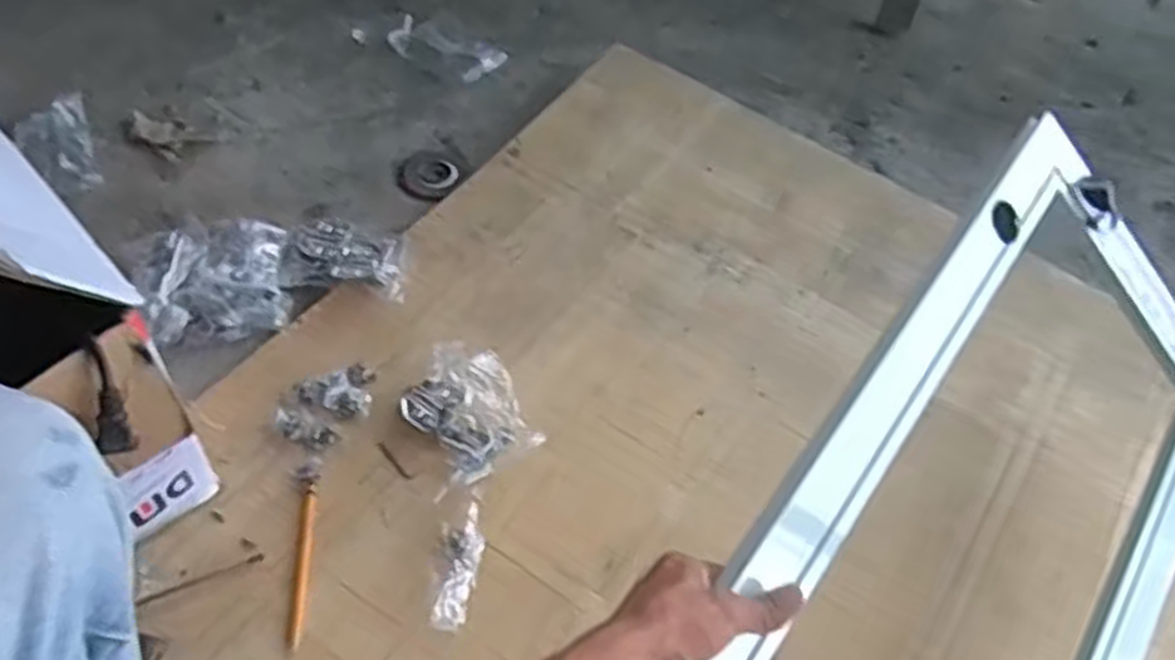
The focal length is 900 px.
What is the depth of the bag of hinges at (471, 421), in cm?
83.4
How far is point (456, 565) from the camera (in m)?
0.744
